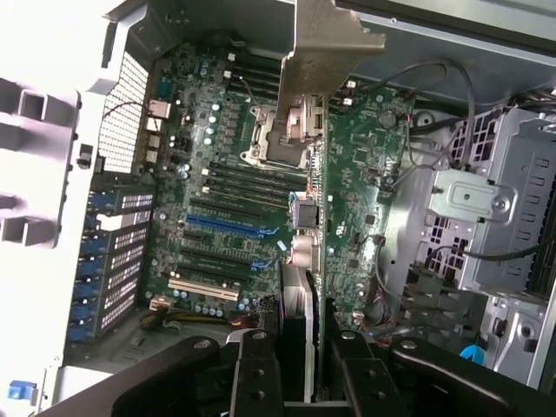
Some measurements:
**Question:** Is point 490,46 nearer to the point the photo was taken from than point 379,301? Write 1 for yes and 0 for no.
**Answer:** 1

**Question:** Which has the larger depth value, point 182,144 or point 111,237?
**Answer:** point 182,144

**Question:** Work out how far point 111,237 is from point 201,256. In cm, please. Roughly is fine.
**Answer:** 13 centimetres

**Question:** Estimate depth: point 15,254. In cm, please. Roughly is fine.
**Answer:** 44 centimetres

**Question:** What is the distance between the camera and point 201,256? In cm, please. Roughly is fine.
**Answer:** 42 centimetres

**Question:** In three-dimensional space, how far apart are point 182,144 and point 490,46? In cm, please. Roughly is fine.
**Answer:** 32 centimetres

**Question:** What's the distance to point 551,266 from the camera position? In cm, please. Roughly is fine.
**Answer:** 34 centimetres

